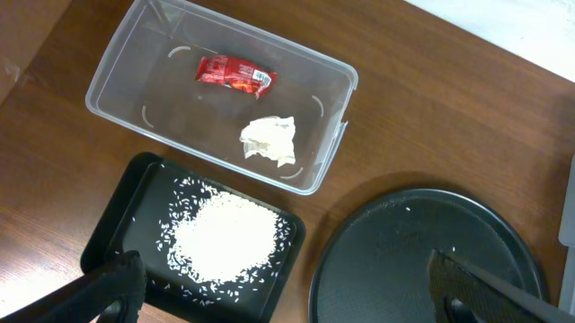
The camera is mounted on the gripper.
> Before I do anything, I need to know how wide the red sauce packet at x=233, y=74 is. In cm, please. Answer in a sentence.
The real width of the red sauce packet at x=233, y=74 is roughly 4 cm.
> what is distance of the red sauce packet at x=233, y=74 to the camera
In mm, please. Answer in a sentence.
The z-distance from the camera to the red sauce packet at x=233, y=74 is 447 mm.
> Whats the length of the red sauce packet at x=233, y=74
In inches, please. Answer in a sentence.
The longest visible dimension of the red sauce packet at x=233, y=74 is 5 in.
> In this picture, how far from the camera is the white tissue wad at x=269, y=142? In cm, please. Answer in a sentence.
The white tissue wad at x=269, y=142 is at a depth of 44 cm.
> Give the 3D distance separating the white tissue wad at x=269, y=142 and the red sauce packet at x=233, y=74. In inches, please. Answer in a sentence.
A string stretched from the white tissue wad at x=269, y=142 to the red sauce packet at x=233, y=74 would measure 5 in.
